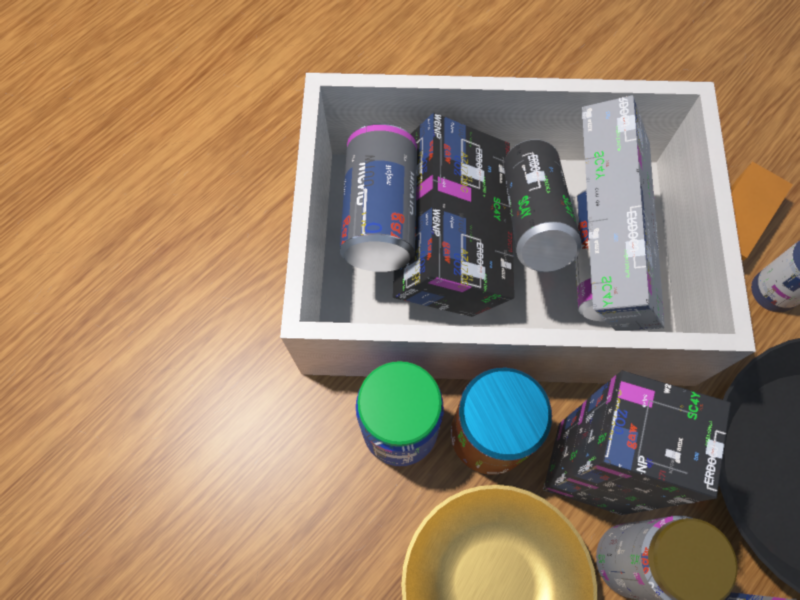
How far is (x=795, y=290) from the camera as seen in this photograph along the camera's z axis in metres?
0.63

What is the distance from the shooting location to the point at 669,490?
0.45 metres

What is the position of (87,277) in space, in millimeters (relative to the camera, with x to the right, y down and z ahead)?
(-320, -23, 699)

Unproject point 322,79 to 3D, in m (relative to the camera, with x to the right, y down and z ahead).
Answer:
(-0.072, -0.206, 0.638)

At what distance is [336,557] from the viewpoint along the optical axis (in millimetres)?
604

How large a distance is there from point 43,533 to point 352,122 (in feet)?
1.58

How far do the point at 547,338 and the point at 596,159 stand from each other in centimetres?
15.3

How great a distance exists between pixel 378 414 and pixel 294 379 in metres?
0.16

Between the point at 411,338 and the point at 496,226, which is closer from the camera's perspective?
the point at 411,338

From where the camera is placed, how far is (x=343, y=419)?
0.65 meters

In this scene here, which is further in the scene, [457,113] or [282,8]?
[282,8]

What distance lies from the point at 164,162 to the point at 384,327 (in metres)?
0.36

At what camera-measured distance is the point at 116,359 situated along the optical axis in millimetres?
669

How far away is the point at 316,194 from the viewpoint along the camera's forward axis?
2.080ft

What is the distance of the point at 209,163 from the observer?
0.75 meters

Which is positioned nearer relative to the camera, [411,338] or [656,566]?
[656,566]

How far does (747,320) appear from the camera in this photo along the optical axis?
55.3 cm

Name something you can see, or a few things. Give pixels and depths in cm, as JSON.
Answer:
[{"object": "box", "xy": [459, 221], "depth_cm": 61.9}, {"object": "jar", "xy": [667, 560], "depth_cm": 46.5}]
